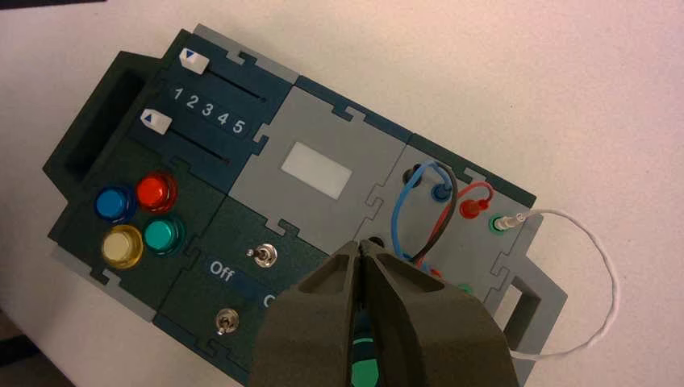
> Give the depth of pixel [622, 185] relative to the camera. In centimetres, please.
It's 31.7 centimetres away.
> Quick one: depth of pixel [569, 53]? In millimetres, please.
That's 339 millimetres.
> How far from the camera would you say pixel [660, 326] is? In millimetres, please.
Somewhere near 298 millimetres.
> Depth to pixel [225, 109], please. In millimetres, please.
Depth: 265 millimetres.
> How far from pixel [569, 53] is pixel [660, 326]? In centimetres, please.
approx 26.4 centimetres
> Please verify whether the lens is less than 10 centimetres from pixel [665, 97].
No.
